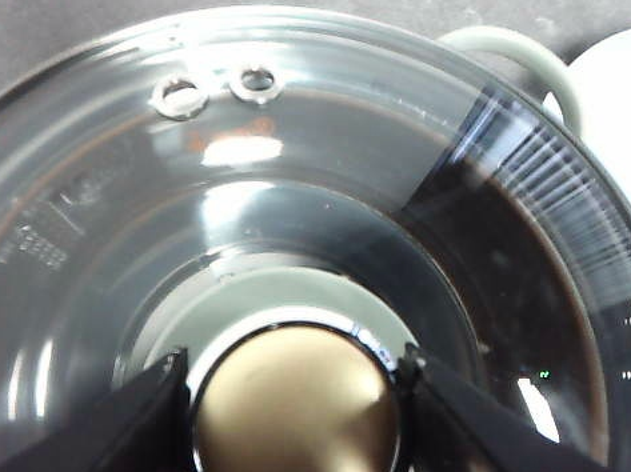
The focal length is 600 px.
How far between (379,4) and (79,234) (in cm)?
27.0

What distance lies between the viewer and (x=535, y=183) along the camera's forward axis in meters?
0.167

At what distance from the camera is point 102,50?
0.153 meters

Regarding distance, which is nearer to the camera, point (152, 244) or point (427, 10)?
point (152, 244)

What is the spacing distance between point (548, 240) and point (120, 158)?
0.382ft

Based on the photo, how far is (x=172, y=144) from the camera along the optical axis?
159 millimetres

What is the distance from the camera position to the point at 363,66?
0.537 feet

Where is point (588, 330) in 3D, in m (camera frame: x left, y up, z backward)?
(-0.074, -0.025, -0.166)

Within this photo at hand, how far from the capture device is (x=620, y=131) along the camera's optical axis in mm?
358

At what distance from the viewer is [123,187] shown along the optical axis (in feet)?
0.520

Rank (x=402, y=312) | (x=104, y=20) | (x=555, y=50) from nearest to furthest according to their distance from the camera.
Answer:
(x=402, y=312)
(x=104, y=20)
(x=555, y=50)

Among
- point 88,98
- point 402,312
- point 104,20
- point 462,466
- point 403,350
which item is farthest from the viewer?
point 104,20

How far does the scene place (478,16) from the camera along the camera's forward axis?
1.221 feet

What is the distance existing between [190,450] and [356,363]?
0.108ft

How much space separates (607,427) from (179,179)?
0.133 meters

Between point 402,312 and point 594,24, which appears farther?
point 594,24

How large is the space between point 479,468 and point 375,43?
0.115 metres

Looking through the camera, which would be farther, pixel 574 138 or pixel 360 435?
pixel 574 138

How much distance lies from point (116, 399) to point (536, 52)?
0.642 ft

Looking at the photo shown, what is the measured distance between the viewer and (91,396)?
0.158m

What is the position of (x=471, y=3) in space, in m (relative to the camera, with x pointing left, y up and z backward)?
(-0.094, 0.141, -0.374)

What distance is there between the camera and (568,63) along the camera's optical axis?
37.1 cm

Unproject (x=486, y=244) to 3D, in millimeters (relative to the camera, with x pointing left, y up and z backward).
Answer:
(-48, -2, -171)
